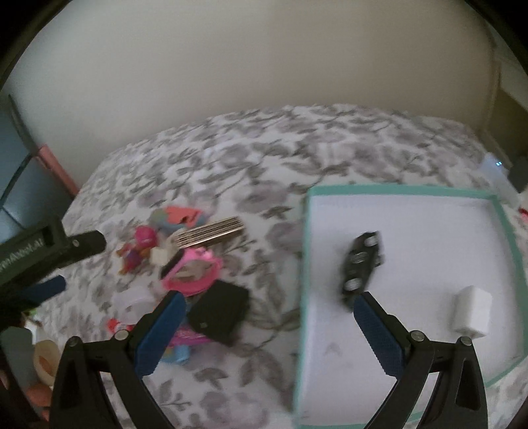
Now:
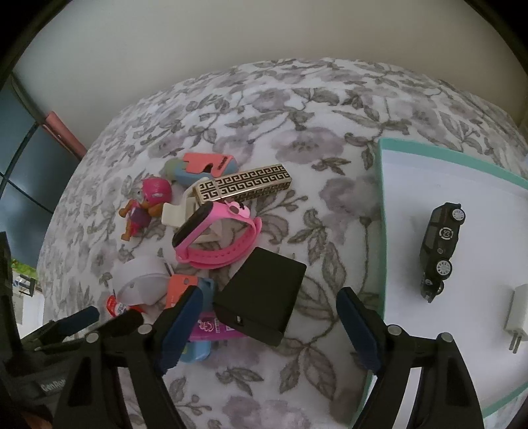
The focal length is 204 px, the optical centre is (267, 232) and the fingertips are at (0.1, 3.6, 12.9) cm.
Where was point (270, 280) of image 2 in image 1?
[224, 300]
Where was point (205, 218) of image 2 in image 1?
[180, 259]
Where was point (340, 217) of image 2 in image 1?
[280, 253]
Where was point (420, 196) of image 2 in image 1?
[346, 228]
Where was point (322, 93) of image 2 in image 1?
[276, 147]
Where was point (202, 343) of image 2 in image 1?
[182, 348]
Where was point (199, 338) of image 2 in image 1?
[179, 343]
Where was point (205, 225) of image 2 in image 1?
[180, 264]
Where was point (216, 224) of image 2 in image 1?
[191, 263]
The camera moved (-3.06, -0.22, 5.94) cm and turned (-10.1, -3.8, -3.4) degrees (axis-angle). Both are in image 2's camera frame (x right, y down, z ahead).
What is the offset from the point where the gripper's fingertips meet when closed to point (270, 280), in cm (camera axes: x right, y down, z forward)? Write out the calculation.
Same point in image 1: (224, 300)
Lens distortion: too large to triangulate
Depth by eye: about 11.7 cm
Right of the camera = (x - centre x) * depth / focal length = (270 - 267) * 11.7 / 204 = 0.2 cm
Down from the camera = (y - centre y) * depth / focal length = (280 - 232) * 11.7 / 204 = 2.8 cm
From the fingertips = (right, down, depth) - fingertips = (0.2, 2.8, 11.7) - (0.1, 3.6, 12.9) = (0.1, -0.8, -1.2) cm
Between the fingers? maybe
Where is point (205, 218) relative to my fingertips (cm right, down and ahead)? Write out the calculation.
Same point in image 1: (180, 259)
Lens distortion: small
Corrected for the turn = (180, 259) rotated by (10.1, 3.8, 3.4) degrees = (196, 218)
Disparity in x = 196 - 205 = -9 px, too small to triangulate
Depth by eye: about 12.6 cm
Right of the camera: about -4.0 cm
Down from the camera: about -0.9 cm
From the fingertips = (right, down, depth) - fingertips = (-4.0, -0.9, 12.6) - (0.1, 3.6, 12.9) = (-4.1, -4.5, -0.3) cm
Between the fingers? no
